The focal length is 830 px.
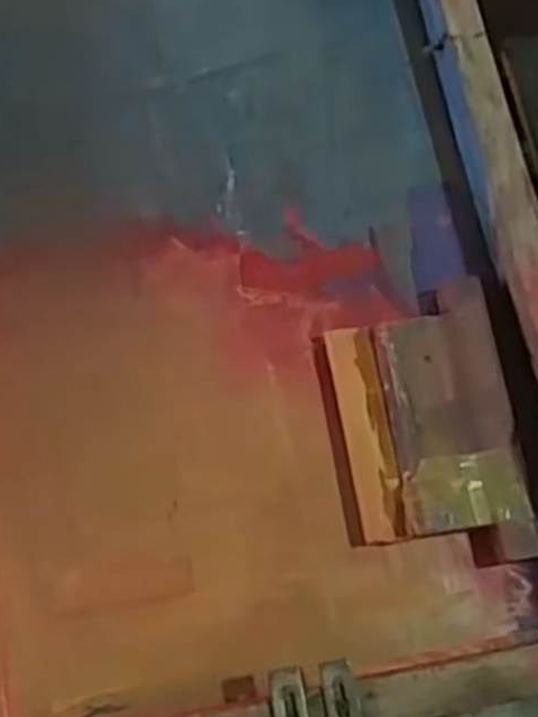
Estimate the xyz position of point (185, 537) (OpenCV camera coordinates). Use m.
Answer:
(-0.056, 0.121, 0.548)

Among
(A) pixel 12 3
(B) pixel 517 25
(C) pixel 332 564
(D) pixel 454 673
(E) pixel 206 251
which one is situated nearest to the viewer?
(D) pixel 454 673

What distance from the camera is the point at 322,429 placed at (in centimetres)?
58.0

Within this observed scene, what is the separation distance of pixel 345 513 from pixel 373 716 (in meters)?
0.135

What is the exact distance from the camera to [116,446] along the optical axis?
56.6cm

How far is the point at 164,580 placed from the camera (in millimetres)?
540

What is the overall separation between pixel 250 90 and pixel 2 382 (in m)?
0.300

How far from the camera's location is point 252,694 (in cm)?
51.5

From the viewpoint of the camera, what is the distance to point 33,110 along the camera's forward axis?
2.157 ft

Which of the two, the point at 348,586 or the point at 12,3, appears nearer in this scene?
the point at 348,586

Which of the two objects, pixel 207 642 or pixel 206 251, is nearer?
pixel 207 642

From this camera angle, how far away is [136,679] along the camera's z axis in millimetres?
520

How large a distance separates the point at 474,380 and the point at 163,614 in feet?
0.864

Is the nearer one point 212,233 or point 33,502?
point 33,502

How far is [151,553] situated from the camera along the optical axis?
54.5cm

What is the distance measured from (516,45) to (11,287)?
556mm

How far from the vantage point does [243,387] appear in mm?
590

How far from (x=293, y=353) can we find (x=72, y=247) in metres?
0.181

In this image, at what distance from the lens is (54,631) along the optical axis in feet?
1.729

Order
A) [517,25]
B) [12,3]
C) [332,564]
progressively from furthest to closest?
[517,25], [12,3], [332,564]

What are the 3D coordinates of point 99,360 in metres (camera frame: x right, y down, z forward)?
(-0.121, 0.002, 0.587)

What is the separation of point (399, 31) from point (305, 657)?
0.492m

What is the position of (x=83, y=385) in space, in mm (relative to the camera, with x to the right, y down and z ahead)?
(-131, 20, 580)
